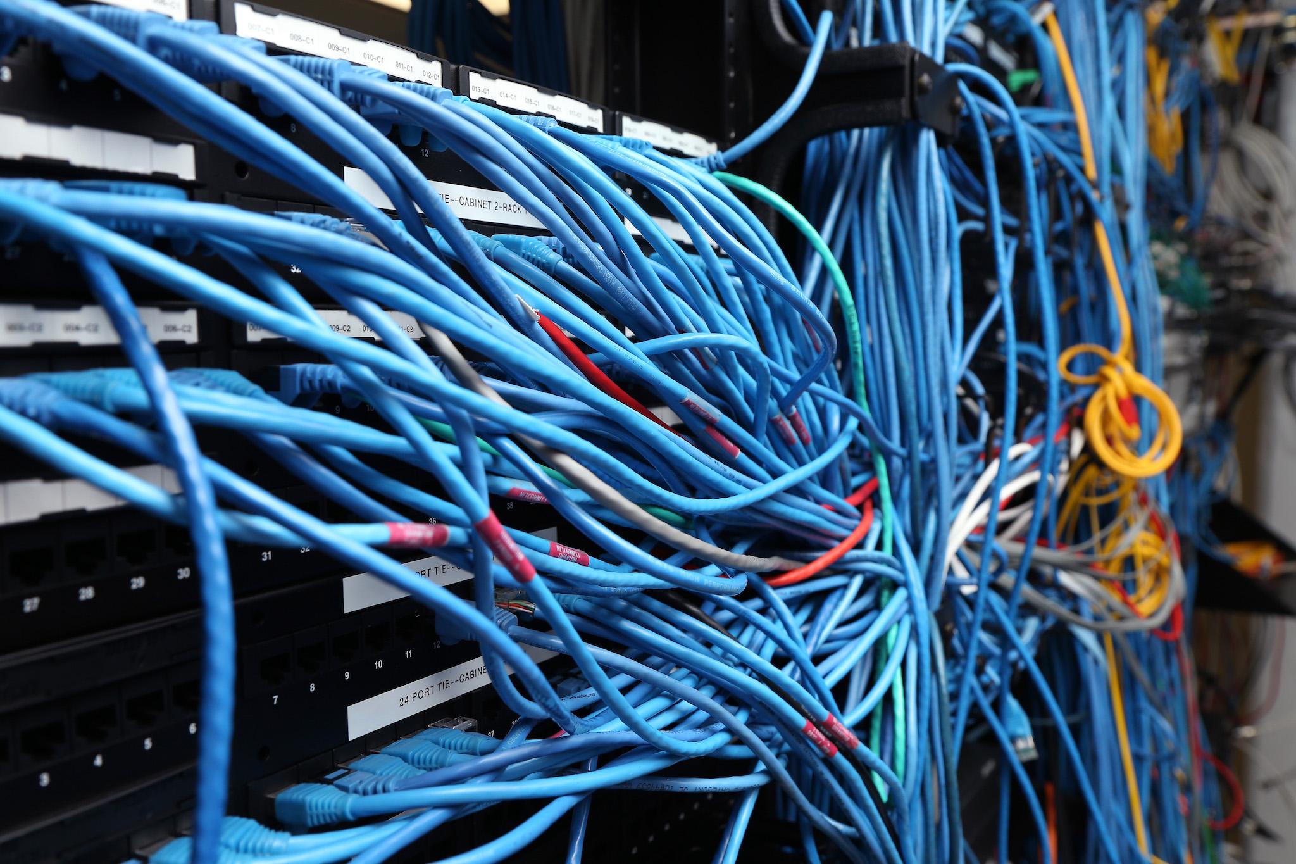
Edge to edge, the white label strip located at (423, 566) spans 1.0 cm.
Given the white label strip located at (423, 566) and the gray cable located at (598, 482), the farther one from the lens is the white label strip.
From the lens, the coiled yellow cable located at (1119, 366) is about 57.8 cm away.
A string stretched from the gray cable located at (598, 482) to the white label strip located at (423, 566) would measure 7.5 cm.
